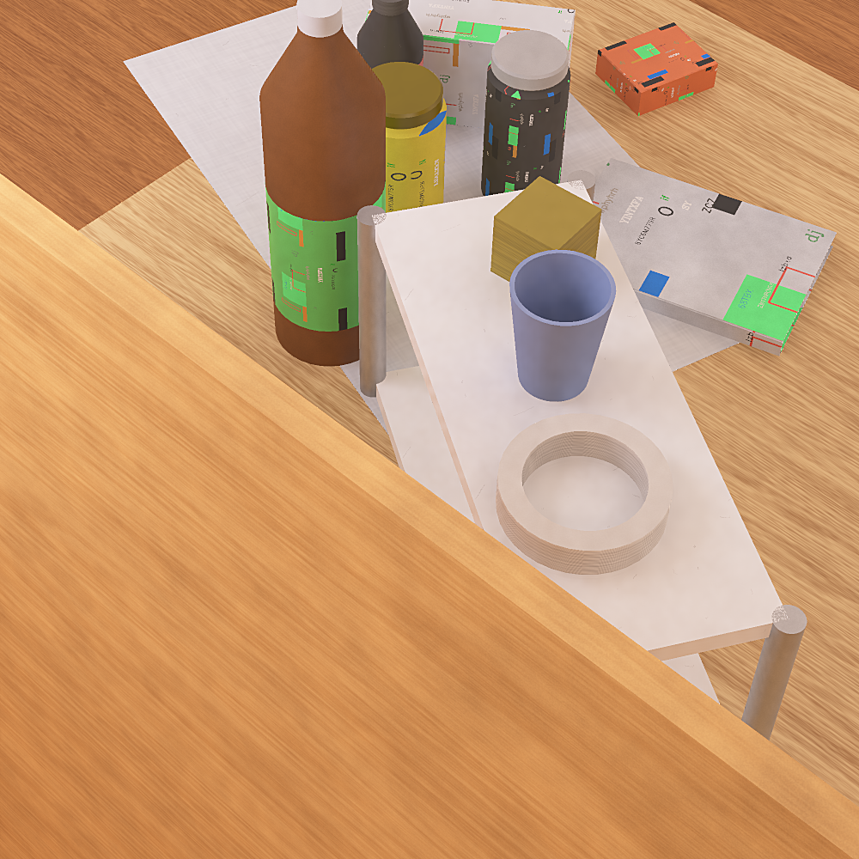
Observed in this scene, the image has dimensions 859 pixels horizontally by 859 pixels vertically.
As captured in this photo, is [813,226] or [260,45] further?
[260,45]

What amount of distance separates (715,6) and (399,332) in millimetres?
1626

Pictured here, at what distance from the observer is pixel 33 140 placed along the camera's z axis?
8.610ft

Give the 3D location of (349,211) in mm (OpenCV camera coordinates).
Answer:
(-57, -156, 1282)

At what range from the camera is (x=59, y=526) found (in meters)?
1.121

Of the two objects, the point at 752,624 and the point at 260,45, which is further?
the point at 260,45

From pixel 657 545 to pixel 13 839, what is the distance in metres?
0.946

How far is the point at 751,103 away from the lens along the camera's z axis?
161.7 cm

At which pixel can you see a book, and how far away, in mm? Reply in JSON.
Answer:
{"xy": [710, 255], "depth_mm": 1466}

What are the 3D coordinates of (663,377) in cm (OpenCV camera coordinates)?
(15.1, -3.4, 115.8)

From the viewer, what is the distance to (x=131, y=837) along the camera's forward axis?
1437mm

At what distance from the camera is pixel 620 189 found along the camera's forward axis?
1.515 meters

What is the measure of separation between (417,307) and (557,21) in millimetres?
450

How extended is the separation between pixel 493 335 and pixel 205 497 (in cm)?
31.0

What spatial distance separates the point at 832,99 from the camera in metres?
1.623

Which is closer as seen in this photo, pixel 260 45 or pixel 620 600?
pixel 620 600

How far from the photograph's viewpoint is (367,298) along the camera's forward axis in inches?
51.17

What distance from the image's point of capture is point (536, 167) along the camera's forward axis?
1.470 metres
